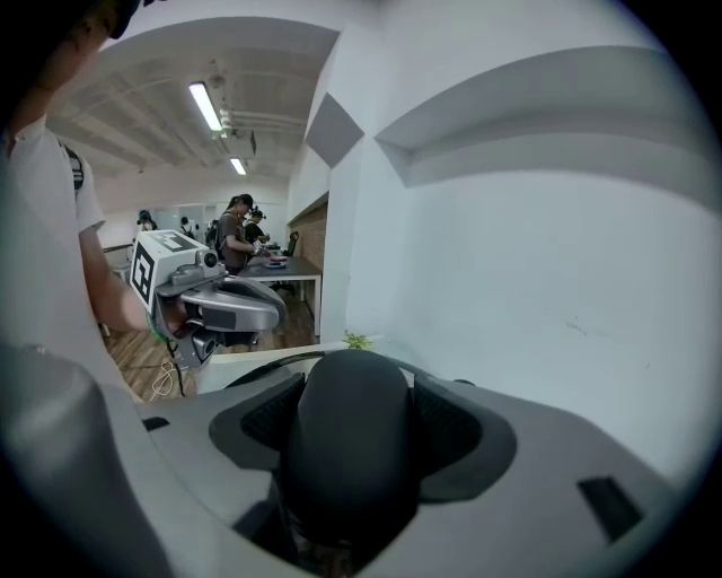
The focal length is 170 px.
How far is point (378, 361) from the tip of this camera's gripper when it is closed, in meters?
0.021

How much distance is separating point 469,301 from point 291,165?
5.078 m

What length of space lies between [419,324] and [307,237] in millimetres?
2286

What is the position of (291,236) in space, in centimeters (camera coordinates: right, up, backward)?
(-126.5, 103.1, -296.9)

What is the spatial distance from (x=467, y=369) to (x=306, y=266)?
183.2cm

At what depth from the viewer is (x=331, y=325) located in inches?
33.10

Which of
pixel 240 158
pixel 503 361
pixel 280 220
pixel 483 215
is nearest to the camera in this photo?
pixel 503 361

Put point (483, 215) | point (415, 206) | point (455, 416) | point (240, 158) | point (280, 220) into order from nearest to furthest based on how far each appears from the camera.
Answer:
point (455, 416) < point (483, 215) < point (415, 206) < point (240, 158) < point (280, 220)

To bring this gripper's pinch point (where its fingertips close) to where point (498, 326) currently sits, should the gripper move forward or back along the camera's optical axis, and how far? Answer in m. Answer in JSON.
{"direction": "forward", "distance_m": 0.220}

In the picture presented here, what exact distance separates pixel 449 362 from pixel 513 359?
18.8 centimetres

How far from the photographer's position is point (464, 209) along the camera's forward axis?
38.4 cm

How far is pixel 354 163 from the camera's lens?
1.731ft

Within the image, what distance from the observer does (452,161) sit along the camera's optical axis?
15.09 inches

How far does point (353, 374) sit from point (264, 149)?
4803mm

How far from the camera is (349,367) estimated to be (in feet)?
0.347

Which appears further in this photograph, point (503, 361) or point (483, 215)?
point (483, 215)

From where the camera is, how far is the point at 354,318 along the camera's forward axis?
0.660m

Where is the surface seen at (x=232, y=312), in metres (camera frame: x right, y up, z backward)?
(-0.116, -0.019, -0.135)

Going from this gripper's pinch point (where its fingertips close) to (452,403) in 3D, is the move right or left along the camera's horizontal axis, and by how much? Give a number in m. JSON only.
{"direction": "right", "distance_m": 0.049}

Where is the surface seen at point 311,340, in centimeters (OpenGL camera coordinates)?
(-51.8, -52.5, -177.8)

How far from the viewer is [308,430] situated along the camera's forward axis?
0.237 ft

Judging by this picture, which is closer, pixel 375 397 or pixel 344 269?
pixel 375 397

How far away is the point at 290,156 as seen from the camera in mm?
3289

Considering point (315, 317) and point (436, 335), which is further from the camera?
point (315, 317)

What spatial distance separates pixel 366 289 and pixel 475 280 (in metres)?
0.372

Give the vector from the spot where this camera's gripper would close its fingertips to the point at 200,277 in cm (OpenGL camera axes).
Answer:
(-17.3, 7.0, -4.5)

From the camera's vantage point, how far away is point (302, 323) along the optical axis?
210.9cm
